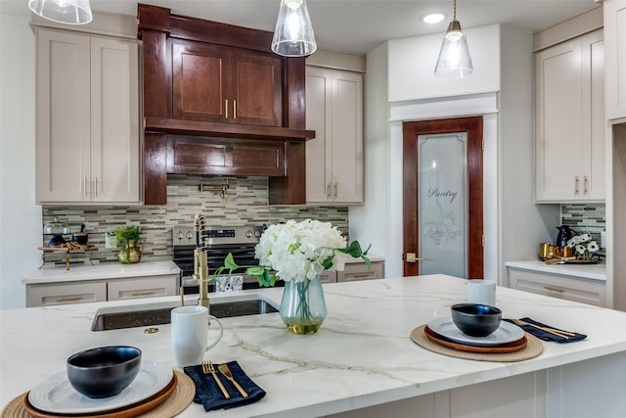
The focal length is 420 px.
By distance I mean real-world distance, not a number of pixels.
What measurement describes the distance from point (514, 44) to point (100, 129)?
3071mm

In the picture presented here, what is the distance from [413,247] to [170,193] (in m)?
1.98

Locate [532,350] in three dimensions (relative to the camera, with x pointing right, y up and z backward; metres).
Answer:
(0.58, -0.37, -1.09)

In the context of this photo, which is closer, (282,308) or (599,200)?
(282,308)

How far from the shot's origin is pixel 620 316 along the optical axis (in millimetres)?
1448

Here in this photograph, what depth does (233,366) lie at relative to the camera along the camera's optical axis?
100 centimetres

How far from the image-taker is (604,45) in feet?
8.33

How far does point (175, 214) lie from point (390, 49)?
2.19 m

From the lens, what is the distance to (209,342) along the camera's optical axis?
4.01 feet

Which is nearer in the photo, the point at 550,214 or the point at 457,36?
the point at 457,36

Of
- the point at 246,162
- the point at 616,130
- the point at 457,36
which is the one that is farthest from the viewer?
the point at 246,162

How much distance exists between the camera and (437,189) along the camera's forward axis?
3281 mm

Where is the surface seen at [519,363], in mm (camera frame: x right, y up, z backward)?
(510, -381, -1023)

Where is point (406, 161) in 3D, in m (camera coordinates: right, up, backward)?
(0.76, 0.39, -3.36)

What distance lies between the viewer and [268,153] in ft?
10.8

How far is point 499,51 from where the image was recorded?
3.05 metres

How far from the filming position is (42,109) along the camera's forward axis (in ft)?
8.90

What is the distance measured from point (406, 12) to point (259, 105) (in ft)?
4.10

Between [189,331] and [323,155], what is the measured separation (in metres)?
2.74

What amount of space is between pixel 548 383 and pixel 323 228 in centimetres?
77

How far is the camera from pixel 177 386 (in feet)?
2.92

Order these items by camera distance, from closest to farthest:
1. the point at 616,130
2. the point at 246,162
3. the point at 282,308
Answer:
the point at 282,308 < the point at 616,130 < the point at 246,162

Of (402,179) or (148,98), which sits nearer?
(148,98)
